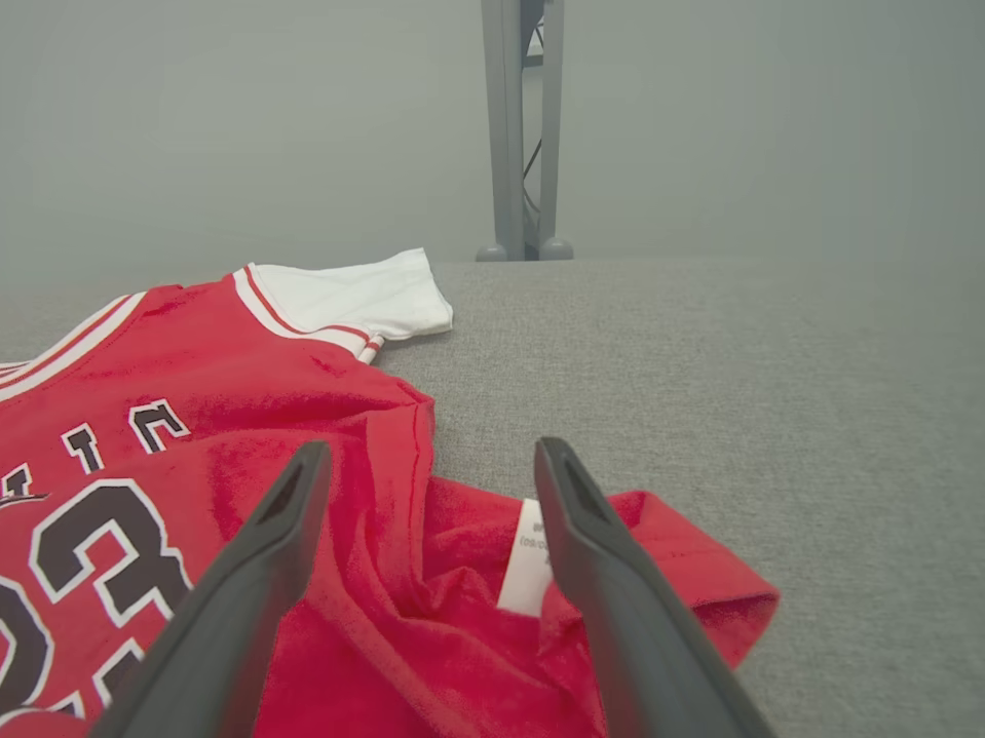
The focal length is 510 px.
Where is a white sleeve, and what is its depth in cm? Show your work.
Position in the image: (374, 300)
Edge pixels: (255, 318), (445, 300)
Apparent size = √((445 - 255)² + (318 - 300)²) = 191 px
Physical size ≈ 10.7 cm
Depth = focal length × physical size / apparent size = 510 × 10.7 / 191 = 28.6 cm
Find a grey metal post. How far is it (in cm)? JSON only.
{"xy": [502, 43], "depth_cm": 47.3}
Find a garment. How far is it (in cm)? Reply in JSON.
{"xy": [9, 513], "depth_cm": 16.7}
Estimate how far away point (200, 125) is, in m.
0.558
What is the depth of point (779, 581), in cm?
14.5
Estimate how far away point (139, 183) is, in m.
0.615
